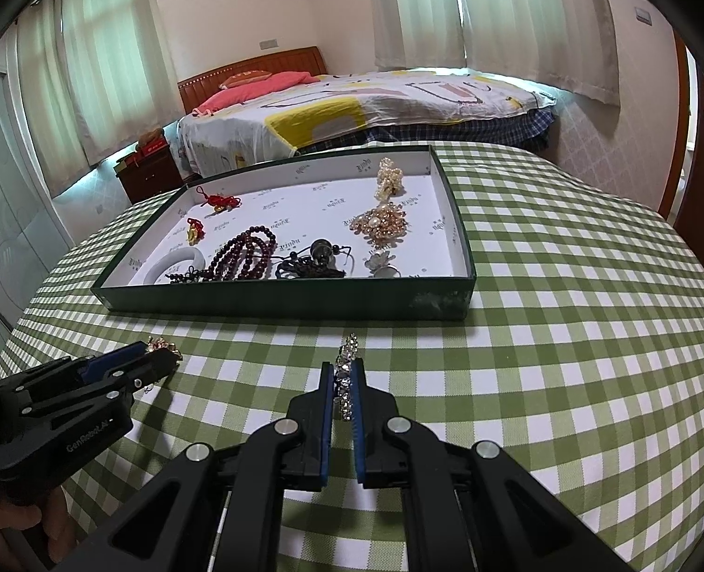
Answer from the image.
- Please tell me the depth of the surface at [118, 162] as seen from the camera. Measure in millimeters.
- 1454 mm
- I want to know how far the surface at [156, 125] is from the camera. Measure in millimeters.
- 1656 mm
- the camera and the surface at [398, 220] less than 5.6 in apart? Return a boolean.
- false
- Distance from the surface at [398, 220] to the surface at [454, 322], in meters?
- 0.10 m
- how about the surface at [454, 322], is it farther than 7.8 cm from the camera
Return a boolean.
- true
